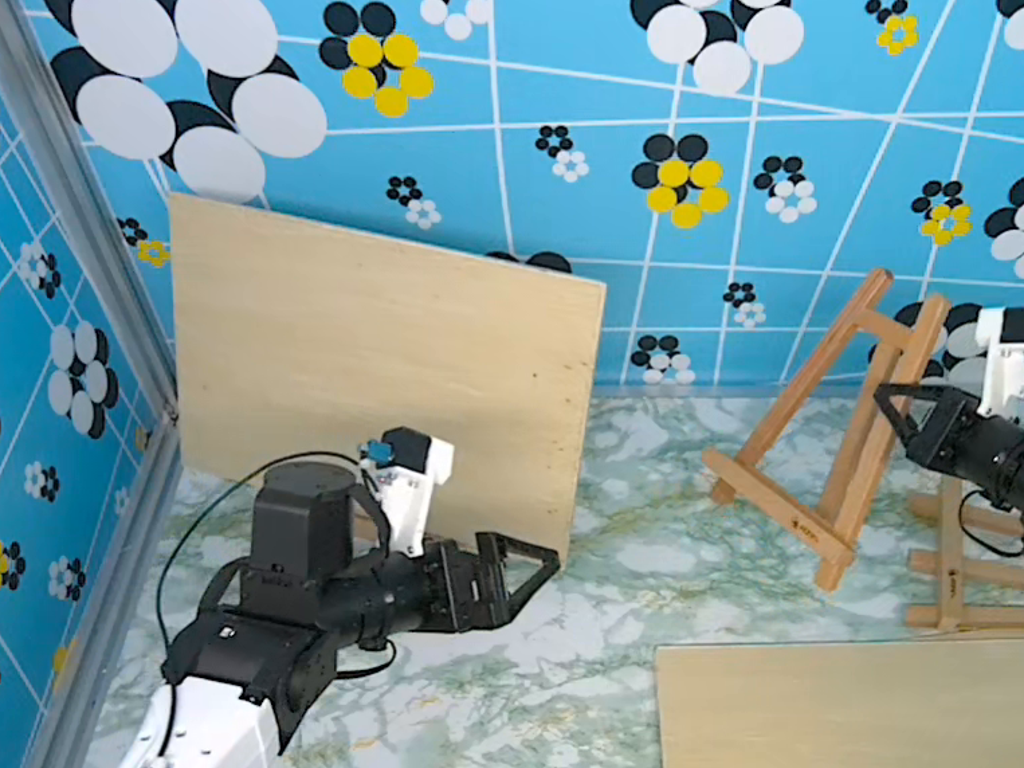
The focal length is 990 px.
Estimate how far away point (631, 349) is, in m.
1.232
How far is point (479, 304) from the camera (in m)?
0.913
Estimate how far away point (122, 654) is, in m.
1.012
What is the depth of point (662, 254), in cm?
112.2
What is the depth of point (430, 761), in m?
0.930
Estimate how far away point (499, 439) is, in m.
0.942
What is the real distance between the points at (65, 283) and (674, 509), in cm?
69.8
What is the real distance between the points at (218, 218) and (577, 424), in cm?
40.3
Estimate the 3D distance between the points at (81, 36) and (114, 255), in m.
0.234
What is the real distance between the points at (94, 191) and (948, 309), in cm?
85.6
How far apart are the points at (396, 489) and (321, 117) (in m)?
0.487
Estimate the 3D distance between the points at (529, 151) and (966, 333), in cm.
48.5
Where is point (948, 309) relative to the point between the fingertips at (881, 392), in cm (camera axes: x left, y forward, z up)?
-4.9, -3.0, 6.9
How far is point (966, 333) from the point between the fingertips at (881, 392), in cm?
9.7
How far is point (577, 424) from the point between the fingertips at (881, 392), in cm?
27.6
